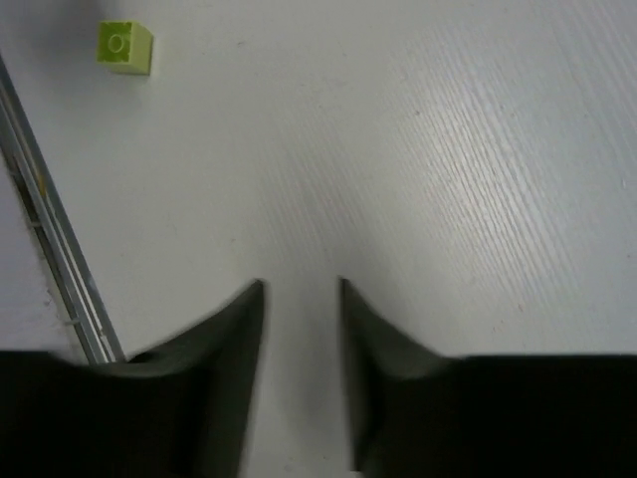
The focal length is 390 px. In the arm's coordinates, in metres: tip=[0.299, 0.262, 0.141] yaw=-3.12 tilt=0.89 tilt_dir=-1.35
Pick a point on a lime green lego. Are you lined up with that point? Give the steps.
Lime green lego: at (124, 45)
Spot straight below the gripper: (352, 264)
Error right in the image ~ -0.168 m
Error up in the image ~ 0.161 m
Image right, in the arm's axes = (cos(yaw), sin(yaw)) = (cos(-3.12), sin(-3.12)) = (-1.000, -0.022)
Image up, in the arm's axes = (-sin(yaw), cos(yaw)) = (0.022, -1.000)
Move = error right * image right + error up * image up = -0.168 * (-1.000, -0.022) + 0.161 * (0.022, -1.000) = (0.172, -0.157) m
Target = tip + move = (0.299, 0.262) + (0.172, -0.157) = (0.471, 0.105) m
Distance to move = sqrt(0.172**2 + (-0.157)**2) = 0.233 m
Lined up (within 0.02 m)? 0.233 >= 0.02, so no
